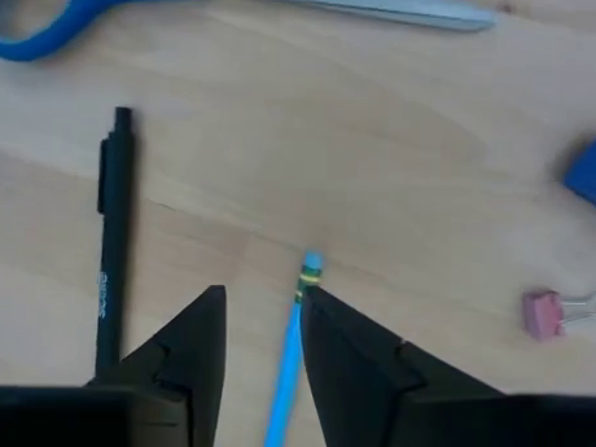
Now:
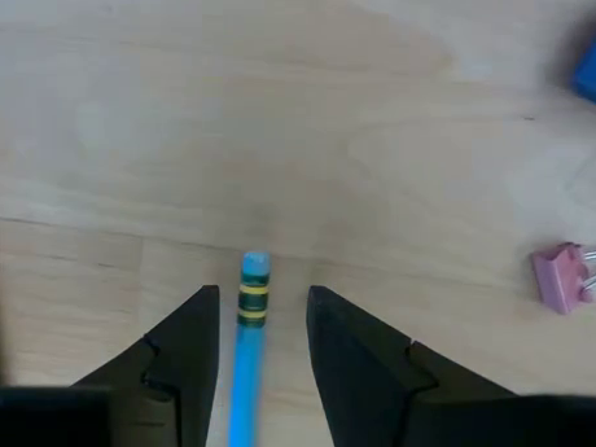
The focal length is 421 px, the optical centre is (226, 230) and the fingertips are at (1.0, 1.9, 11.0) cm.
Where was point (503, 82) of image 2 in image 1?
[518, 172]
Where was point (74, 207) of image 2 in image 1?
[206, 204]
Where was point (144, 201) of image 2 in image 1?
[253, 207]
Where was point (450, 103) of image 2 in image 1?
[477, 179]
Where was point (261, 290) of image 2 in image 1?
[315, 279]
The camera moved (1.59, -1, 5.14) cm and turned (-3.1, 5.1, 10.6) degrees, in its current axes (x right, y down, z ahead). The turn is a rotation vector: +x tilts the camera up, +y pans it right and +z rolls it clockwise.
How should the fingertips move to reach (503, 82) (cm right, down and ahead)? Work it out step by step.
In image 1: (518, 172)
Lens distortion: small
Without the rotation = (518, 172) rotated by (3.1, -5.1, -10.6) degrees = (452, 105)
Disparity in x = 452 − 503 = -51 px
Pixels from centre = 452 − 226 = 226 px
Depth = (focal length × move right − pixels from centre × move ahead) / disparity = (421 × 1.59 − 226 × 5.14) / (-51) = (669.39 − 1161.64) / (-51) = -492.25 / (-51) = 9.7 cm
Right of the camera = (x − centre x) × depth / focal length = (503 − 226) × 9.7 / 421 = 6.4 cm
Down from the camera = (y − centre y) × depth / focal length = (82 − 230) × 9.7 / 421 = -3.4 cm
Offset = (right, down, depth) − fingertips = (6.4, -3.4, 9.7) − (1.0, 1.9, 11.0) = (5.4, -5.3, -1.3) cm
Between the fingers? no
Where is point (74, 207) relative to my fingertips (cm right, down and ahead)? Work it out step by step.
In image 1: (206, 204)
Lens distortion: small
Without the rotation = (206, 204) rotated by (3.1, -5.1, -10.6) degrees = (162, 189)
Disparity in x = 162 − 74 = 88 px
Pixels from centre = 162 − 226 = -64 px
Depth = (focal length × move right − pixels from centre × move ahead) / disparity = (421 × 1.59 − (-64) × 5.14) / 88 = (669.39 − (-328.96)) / 88 = 998.35 / 88 = 11.3 cm
Right of the camera = (x − centre x) × depth / focal length = (74 − 226) × 11.3 / 421 = -4.1 cm
Down from the camera = (y − centre y) × depth / focal length = (207 − 230) × 11.3 / 421 = -0.6 cm
Offset = (right, down, depth) − fingertips = (-4.1, -0.6, 11.3) − (1.0, 1.9, 11.0) = (-5.1, -2.5, 0.3) cm
Between the fingers? no
